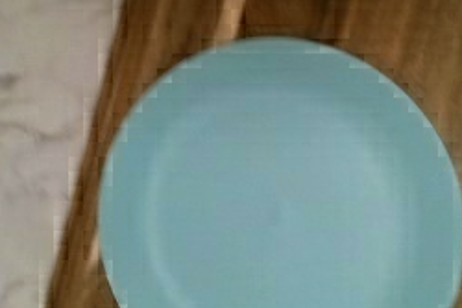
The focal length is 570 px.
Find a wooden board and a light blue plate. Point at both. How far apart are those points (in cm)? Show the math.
Wooden board: at (455, 30), depth ~ 39.5 cm
Light blue plate: at (281, 224), depth ~ 41.2 cm
Difference in the image plane ~ 18.1 cm
Depth difference = 41.2 - 39.5 = 1.7 cm
Total distance = sqrt(difference in the image plane**2 + depth difference**2) = sqrt(18.1**2 + 1.7**2) = 18.2 cm
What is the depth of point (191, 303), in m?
0.422
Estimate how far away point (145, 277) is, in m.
0.423
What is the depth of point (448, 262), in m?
0.381
